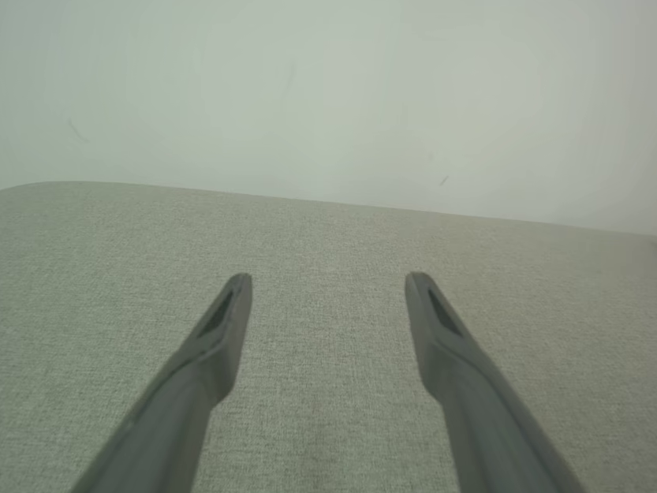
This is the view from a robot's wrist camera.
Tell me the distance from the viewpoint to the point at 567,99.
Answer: The point at 567,99 sits about 62.4 cm away.
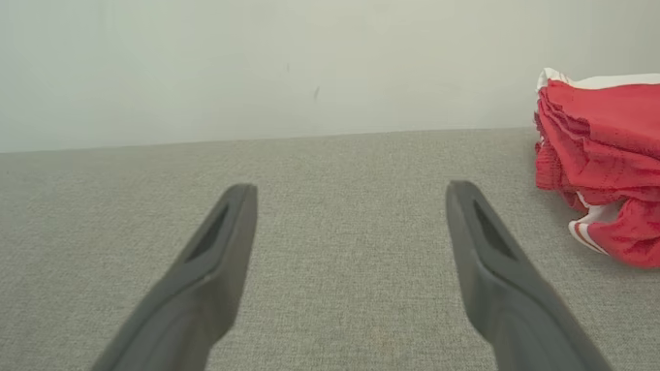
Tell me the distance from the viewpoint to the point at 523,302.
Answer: The point at 523,302 sits about 7.7 cm away.
